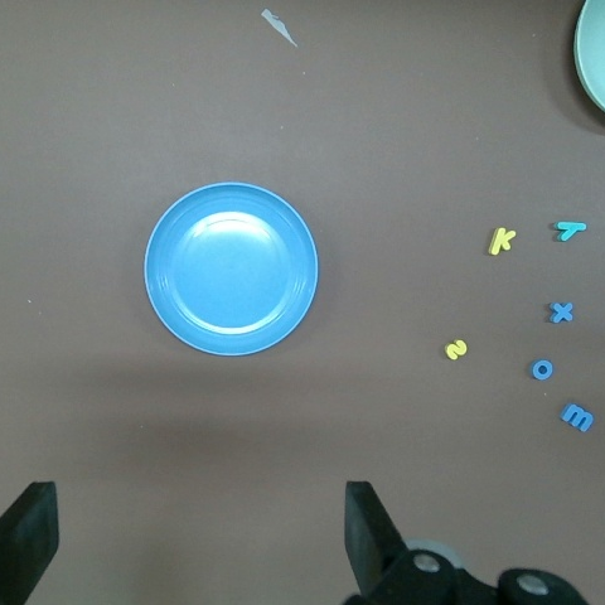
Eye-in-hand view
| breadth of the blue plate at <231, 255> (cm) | 19.6 |
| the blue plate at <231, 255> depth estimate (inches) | 22.5 |
